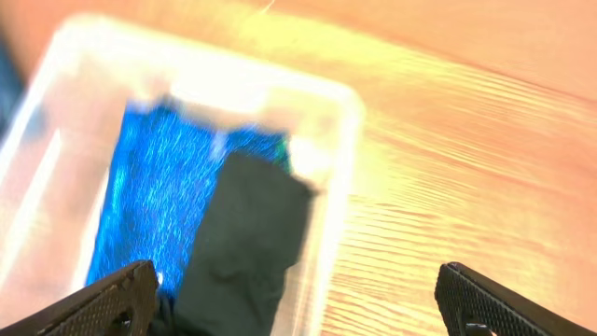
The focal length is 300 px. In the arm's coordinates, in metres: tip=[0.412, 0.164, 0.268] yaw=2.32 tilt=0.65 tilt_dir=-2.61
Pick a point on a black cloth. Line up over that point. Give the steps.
Black cloth: pixel (254, 223)
Spot straight below the gripper: (261, 243)
Error right in the image: about -0.008 m
Error up in the image: about 0.021 m
Image right, in the arm's axes = (cos(yaw), sin(yaw)) = (cos(2.32), sin(2.32)) = (-0.681, 0.732)
Image up, in the arm's axes = (-sin(yaw), cos(yaw)) = (-0.732, -0.681)
Move = error right * image right + error up * image up = -0.008 * (-0.681, 0.732) + 0.021 * (-0.732, -0.681) = (-0.010, -0.020) m
Goal = tip + move = (0.412, 0.164) + (-0.010, -0.020) = (0.402, 0.144) m
Length of the move = sqrt((-0.010)^2 + (-0.020)^2) = 0.022 m
Lined up before the move (within 0.02 m)? 0.022 >= 0.02, so no
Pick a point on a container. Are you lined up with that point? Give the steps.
Container: pixel (57, 214)
Spot straight below the gripper: (261, 243)
Error right in the image: about -0.229 m
Error up in the image: about 0.029 m
Image right, in the arm's axes = (cos(yaw), sin(yaw)) = (cos(2.32), sin(2.32)) = (-0.681, 0.732)
Image up, in the arm's axes = (-sin(yaw), cos(yaw)) = (-0.732, -0.681)
Move = error right * image right + error up * image up = -0.229 * (-0.681, 0.732) + 0.029 * (-0.732, -0.681) = (0.135, -0.187) m
Goal = tip + move = (0.412, 0.164) + (0.135, -0.187) = (0.547, -0.023) m
Length of the move = sqrt(0.135^2 + (-0.187)^2) = 0.231 m
Lined up (within 0.02 m)? 0.231 >= 0.02, so no
